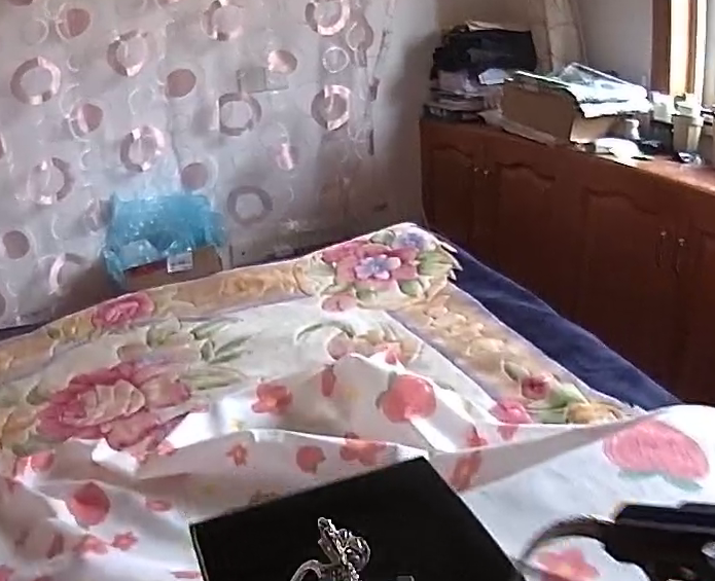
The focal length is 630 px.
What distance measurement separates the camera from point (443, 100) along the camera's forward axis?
2.238 metres

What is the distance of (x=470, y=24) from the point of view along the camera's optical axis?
2087 millimetres

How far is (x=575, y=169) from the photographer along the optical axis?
1693mm

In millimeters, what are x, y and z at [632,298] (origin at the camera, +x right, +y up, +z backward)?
(731, 4, -1591)

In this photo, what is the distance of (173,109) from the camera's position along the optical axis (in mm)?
1933

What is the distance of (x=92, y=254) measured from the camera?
6.375ft

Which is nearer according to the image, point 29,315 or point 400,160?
point 29,315

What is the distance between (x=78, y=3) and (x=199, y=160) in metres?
0.674

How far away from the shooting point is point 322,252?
1493 millimetres

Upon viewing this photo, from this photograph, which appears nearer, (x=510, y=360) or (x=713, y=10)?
(x=510, y=360)

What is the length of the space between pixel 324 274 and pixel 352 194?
899mm

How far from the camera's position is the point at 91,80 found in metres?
1.767

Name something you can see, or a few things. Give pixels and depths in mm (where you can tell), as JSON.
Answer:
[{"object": "wooden cabinet", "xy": [668, 255], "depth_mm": 1454}, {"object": "floral quilt", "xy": [163, 378], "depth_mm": 1077}, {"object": "silver jewelled hair comb", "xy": [345, 564]}]

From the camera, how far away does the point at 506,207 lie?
200.0 centimetres

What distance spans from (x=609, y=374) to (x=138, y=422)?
78.5 cm

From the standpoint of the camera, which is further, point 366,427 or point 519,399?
point 519,399

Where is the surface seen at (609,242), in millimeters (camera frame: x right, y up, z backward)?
(676, 155, -1628)

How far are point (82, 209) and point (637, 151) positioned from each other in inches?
65.17
